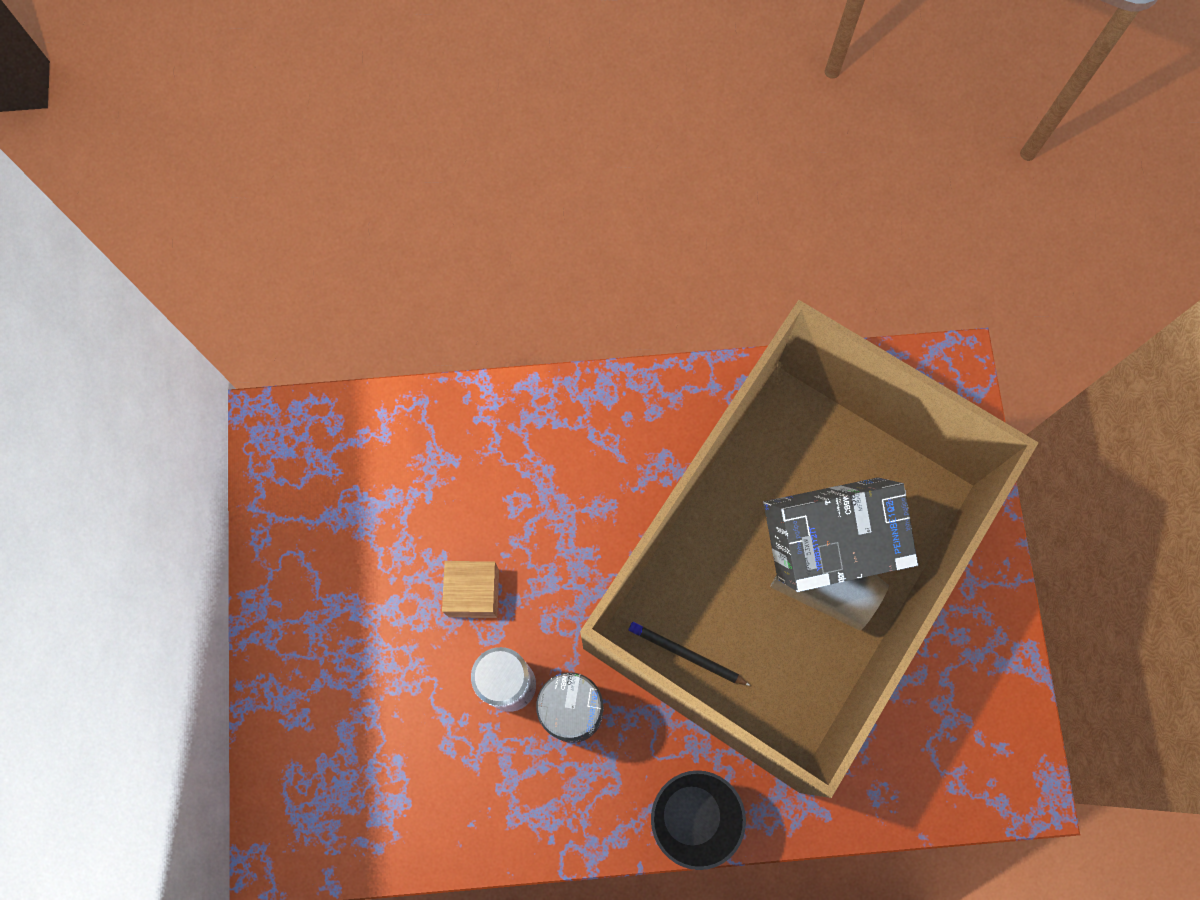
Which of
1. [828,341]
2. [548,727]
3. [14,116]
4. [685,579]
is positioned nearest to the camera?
[548,727]

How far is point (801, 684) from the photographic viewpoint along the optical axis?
47.30 inches

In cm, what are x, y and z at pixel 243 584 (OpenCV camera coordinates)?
(-37.4, 14.1, 123.2)

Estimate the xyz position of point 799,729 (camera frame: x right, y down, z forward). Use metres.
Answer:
(0.202, 0.283, 1.190)

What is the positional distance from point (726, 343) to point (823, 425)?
0.756m

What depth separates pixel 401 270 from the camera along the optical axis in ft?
6.720

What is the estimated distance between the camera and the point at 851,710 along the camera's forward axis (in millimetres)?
1131

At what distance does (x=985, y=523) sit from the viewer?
3.524 feet

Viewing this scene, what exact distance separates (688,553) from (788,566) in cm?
15.8

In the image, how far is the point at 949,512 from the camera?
1.247 meters

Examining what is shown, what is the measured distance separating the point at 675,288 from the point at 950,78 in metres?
0.653

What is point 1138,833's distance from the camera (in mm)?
1805

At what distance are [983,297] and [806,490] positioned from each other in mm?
947

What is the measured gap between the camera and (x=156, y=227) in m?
2.071

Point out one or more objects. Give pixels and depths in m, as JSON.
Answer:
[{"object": "pen", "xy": [687, 654], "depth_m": 1.199}, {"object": "can", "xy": [503, 679], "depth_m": 1.075}]

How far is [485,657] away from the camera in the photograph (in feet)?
3.542

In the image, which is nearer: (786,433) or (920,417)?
(920,417)

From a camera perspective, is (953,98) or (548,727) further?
(953,98)
